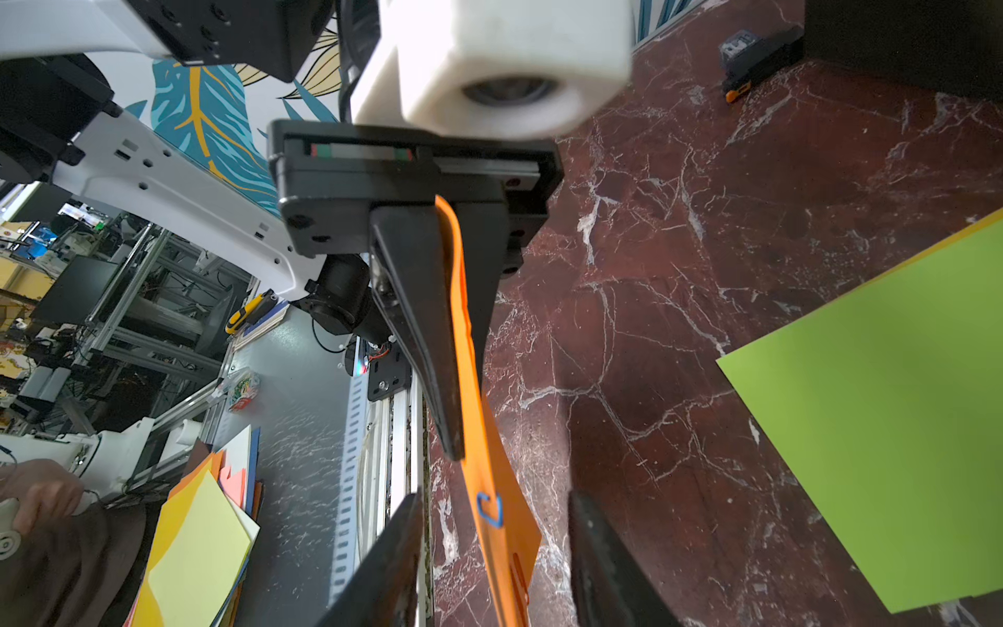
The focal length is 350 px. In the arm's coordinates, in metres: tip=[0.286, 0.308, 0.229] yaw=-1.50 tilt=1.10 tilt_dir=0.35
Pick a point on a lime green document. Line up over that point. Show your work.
Lime green document: pixel (878, 406)
Where the gripper would land: (505, 511)
Gap right in the picture ≈ 0.157 m
Gap up in the picture ≈ 0.061 m
Picture right, in the arm's axes = (cos(yaw), sin(yaw)) = (cos(-1.50), sin(-1.50)) = (0.071, -0.997)
Picture up, in the arm's axes = (-sin(yaw), cos(yaw)) = (0.997, 0.071)
Move = gap right * picture right + gap up * picture up = 0.157 * (0.071, -0.997) + 0.061 * (0.997, 0.071) = (0.072, -0.152) m
Target = tip + move = (0.286, 0.308) + (0.072, -0.152) = (0.358, 0.156) m
Distance to move = sqrt(0.072^2 + (-0.152)^2) = 0.168 m
Already lined up (within 0.02 m)? 0.168 >= 0.02, so no
